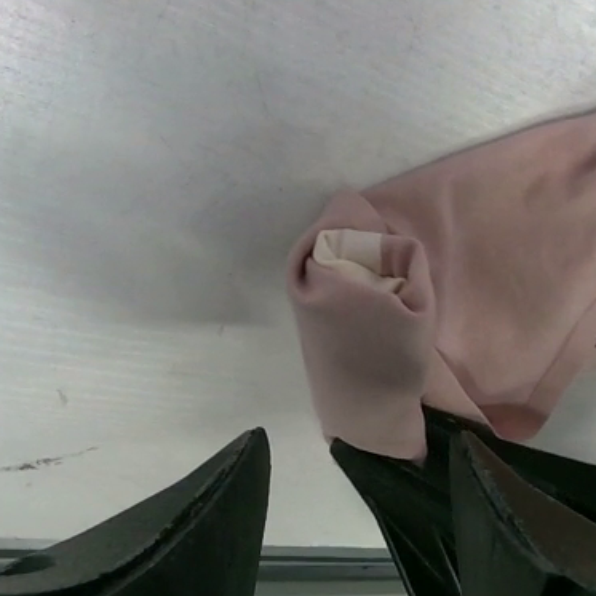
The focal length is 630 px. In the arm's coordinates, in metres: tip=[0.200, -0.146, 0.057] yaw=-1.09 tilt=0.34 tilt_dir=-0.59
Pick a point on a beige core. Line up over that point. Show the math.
Beige core: at (352, 254)
Going straight down, the gripper lands at: (343, 389)
Gap right in the picture ≈ 0.007 m
Gap up in the picture ≈ 0.033 m
Picture right, in the arm's axes = (cos(yaw), sin(yaw)) = (cos(-1.09), sin(-1.09)) = (0.462, -0.887)
Picture up, in the arm's axes = (-sin(yaw), cos(yaw)) = (0.887, 0.462)
Move = gap right × picture right + gap up × picture up = 0.007 × (0.462, -0.887) + 0.033 × (0.887, 0.462) = (0.033, 0.009) m
Goal = tip + move = (0.200, -0.146) + (0.033, 0.009) = (0.233, -0.137) m
Length of the move = √(0.033² + 0.009²) = 0.034 m
Lined up already (within 0.02 m)? 0.034 ≥ 0.02, so no
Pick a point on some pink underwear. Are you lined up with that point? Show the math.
Pink underwear: at (515, 283)
Going straight down, the gripper lands at: (343, 389)
Gap right in the picture ≈ 0.057 m
Gap up in the picture ≈ 0.008 m
Picture right, in the arm's axes = (cos(yaw), sin(yaw)) = (cos(-1.09), sin(-1.09)) = (0.462, -0.887)
Picture up, in the arm's axes = (-sin(yaw), cos(yaw)) = (0.887, 0.462)
Move = gap right × picture right + gap up × picture up = 0.057 × (0.462, -0.887) + 0.008 × (0.887, 0.462) = (0.033, -0.047) m
Goal = tip + move = (0.200, -0.146) + (0.033, -0.047) = (0.233, -0.193) m
Length of the move = √(0.033² + (-0.047)²) = 0.057 m
Lined up (within 0.02 m)? 0.057 ≥ 0.02, so no
